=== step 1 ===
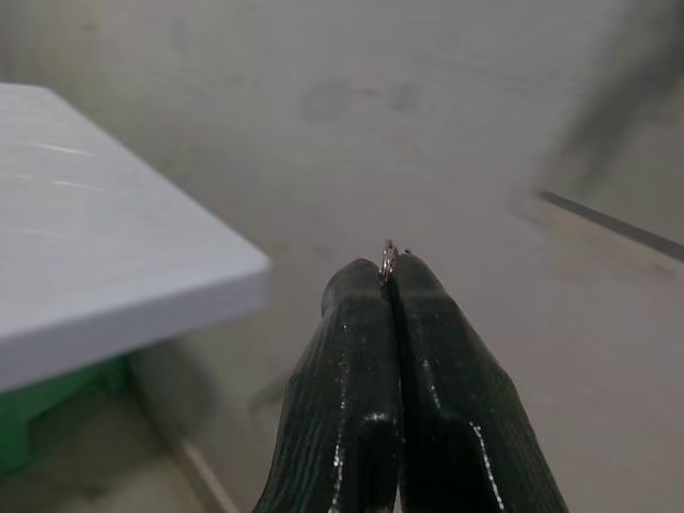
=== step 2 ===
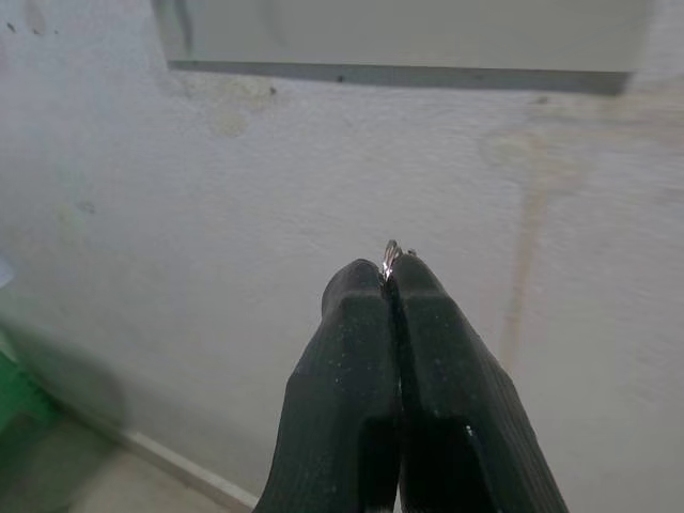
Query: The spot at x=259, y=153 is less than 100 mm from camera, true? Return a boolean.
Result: false
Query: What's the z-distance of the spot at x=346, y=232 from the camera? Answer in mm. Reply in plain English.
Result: 342 mm, roughly.
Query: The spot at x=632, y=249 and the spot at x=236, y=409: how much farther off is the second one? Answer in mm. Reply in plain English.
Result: 338 mm farther.
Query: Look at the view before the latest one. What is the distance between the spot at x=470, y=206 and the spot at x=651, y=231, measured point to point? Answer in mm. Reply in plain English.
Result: 125 mm or so.
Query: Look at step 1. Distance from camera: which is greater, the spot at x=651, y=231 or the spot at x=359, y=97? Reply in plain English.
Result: The spot at x=359, y=97 is further away.
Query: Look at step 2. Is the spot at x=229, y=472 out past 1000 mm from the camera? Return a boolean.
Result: false
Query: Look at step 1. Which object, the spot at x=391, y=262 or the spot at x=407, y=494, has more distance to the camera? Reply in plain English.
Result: Looks like the spot at x=391, y=262.
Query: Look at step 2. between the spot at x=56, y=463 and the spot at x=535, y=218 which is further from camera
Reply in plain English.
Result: It would be the spot at x=56, y=463.
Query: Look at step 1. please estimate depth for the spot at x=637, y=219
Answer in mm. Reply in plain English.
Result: It's about 274 mm away.
